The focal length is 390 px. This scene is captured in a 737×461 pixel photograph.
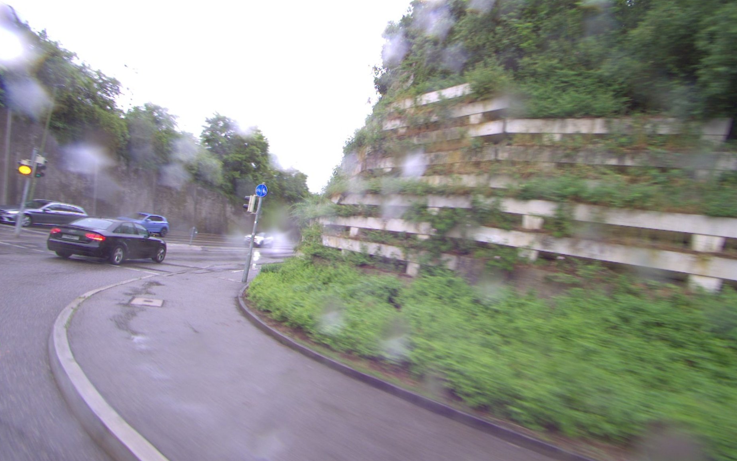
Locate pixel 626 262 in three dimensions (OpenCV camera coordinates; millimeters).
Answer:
(3950, 476, 6033)

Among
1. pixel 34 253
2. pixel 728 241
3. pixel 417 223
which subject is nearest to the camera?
pixel 728 241

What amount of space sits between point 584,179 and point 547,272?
185cm

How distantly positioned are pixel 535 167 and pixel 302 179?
6425 cm

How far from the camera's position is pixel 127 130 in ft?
102

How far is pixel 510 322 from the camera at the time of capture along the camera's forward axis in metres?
5.55

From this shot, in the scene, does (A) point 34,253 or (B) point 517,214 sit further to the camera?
(A) point 34,253

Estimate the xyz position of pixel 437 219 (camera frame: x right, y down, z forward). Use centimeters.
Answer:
(135, -20, 769)

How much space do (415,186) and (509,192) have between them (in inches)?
84.2

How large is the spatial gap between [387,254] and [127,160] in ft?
101

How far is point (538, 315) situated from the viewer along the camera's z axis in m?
5.66

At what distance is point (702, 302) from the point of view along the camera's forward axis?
5.00 m

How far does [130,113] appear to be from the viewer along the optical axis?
110ft

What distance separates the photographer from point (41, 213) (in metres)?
20.8

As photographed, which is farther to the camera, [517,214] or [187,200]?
[187,200]

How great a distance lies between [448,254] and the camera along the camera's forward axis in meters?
7.39

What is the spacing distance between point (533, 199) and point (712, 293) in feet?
9.09

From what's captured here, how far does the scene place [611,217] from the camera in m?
6.26

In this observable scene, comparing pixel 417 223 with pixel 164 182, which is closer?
pixel 417 223

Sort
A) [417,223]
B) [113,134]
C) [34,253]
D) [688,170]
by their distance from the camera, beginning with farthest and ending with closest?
[113,134], [34,253], [417,223], [688,170]

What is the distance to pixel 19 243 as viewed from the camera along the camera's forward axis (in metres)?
14.0

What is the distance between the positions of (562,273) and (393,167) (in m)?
5.07

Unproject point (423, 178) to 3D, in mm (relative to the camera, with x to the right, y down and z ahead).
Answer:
(1285, -1154, 9216)
